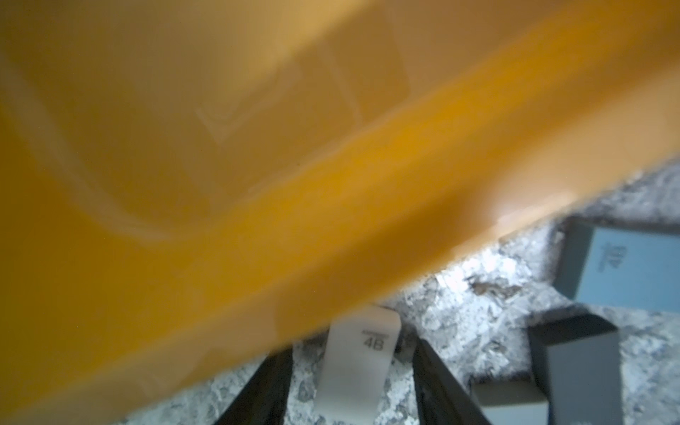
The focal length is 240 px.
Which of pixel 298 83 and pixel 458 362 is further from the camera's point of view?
pixel 458 362

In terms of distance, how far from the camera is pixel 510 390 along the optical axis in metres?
0.092

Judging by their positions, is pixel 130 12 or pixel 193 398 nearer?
pixel 130 12

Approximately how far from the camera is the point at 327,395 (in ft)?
0.298

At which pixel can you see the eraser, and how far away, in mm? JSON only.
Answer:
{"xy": [350, 375], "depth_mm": 88}

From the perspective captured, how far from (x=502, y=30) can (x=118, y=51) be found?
0.114 m

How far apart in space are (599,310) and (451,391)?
7.1 centimetres

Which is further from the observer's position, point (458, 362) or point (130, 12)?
point (458, 362)

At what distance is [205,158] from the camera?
0.080 m

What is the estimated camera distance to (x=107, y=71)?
0.074 meters

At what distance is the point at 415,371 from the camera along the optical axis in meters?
0.072

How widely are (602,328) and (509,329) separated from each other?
1.08 inches

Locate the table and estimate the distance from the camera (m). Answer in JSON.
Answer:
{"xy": [459, 294], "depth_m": 0.088}

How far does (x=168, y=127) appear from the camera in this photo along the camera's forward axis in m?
0.077

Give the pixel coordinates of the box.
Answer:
(258,220)

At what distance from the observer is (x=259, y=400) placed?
0.216 feet

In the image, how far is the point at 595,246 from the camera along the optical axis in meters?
0.074

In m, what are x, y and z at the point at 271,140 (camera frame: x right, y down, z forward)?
(-0.025, -0.023, 0.077)

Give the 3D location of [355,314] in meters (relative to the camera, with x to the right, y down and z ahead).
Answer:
(0.003, 0.032, 0.084)

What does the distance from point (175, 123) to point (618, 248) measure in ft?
0.473
